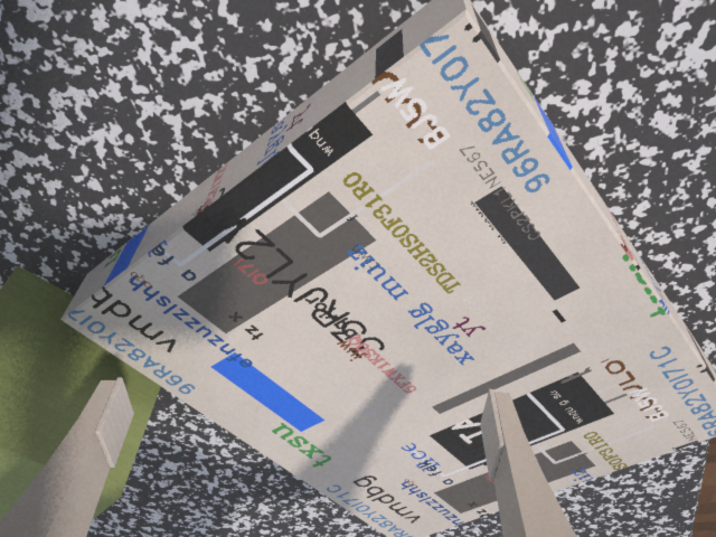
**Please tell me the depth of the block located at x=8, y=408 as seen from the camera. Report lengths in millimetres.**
Approximately 169 millimetres

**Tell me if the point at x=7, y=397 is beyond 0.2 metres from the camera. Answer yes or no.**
No

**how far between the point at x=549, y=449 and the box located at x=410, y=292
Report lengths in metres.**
Approximately 0.088 metres

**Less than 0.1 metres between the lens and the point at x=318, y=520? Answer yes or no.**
No

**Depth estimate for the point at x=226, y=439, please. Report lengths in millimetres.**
Approximately 253 millimetres

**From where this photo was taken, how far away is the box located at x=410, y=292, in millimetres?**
Approximately 168 millimetres

